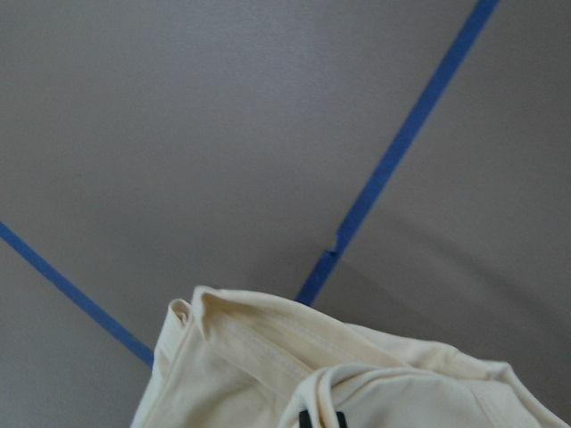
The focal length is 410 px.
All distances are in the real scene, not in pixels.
spatial distance the spot at pixel (205,270) to the spot at pixel (505,300): 176 millimeters.
estimated 3D distance, the spot at pixel (527,151) to the spot at pixel (43,309): 339 millimeters.
the spot at pixel (321,316) camera depth: 212 millimeters.
